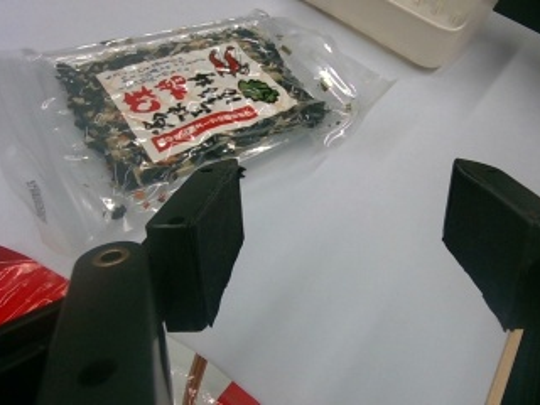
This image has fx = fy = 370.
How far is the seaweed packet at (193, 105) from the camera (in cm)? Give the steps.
Real size: about 27.3 cm
Opposite edges: (1, 162), (352, 59)
Apparent size = sqrt((352 - 1)^2 + (162 - 59)^2) = 366 px
Depth = focal length * real size / apparent size = 370 * 27.3 / 366 = 27.6 cm
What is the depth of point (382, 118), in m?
0.33
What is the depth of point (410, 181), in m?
0.29
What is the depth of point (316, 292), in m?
0.23
